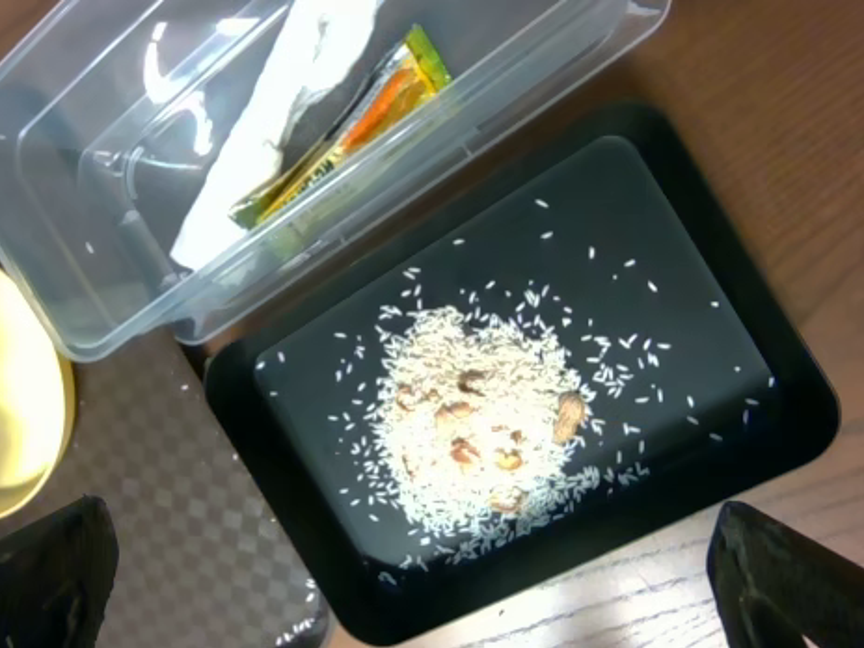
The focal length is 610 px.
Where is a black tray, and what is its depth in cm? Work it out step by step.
Location: (606, 189)
Opposite edges: (289, 536), (748, 258)
Size in pixels = √((748 − 289)² + (536 − 258)²) = 537 px
True size ≈ 28.3 cm
Depth = focal length × true size / size in pixels = 610 × 28.3 / 537 = 32.1 cm
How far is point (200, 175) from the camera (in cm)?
35.4
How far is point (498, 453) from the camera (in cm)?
33.4
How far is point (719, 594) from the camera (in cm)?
9.3
